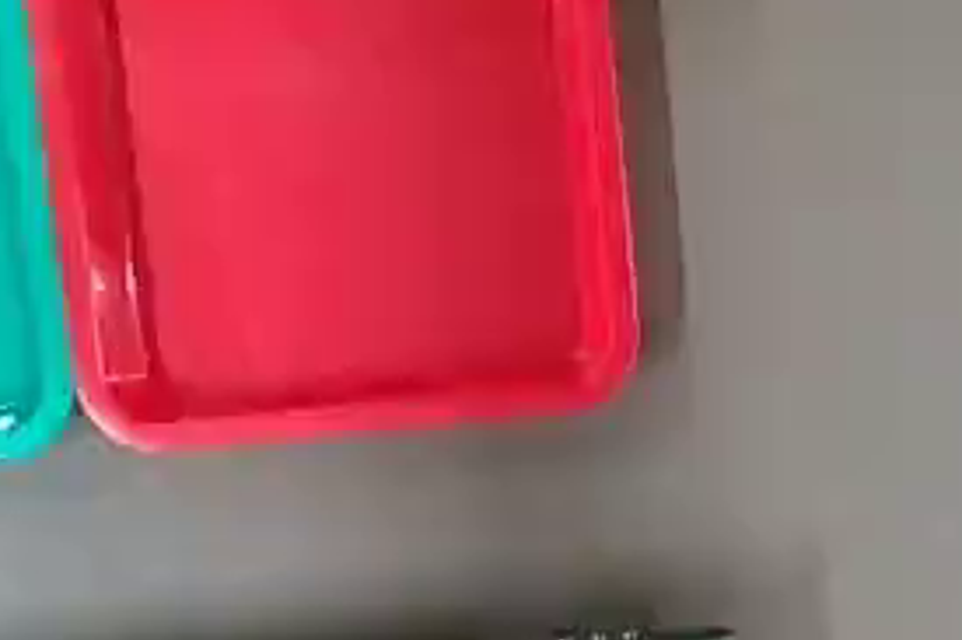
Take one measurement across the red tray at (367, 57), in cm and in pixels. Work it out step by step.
True span ≈ 26.0 cm
Endpoints: (42, 88), (610, 34)
Span in the image = √((610 - 42)² + (88 - 34)²) = 571 px
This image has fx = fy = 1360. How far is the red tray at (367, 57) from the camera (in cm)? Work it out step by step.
Depth = focal length · true span / span in the image = 1360 · 26.0 / 571 = 61.9 cm
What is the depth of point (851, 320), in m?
0.648
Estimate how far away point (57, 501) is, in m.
0.663
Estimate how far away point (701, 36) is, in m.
0.636
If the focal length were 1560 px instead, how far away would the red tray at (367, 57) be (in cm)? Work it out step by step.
Depth = focal length · true span / span in the image = 1560 · 26.0 / 571 = 71.0 cm
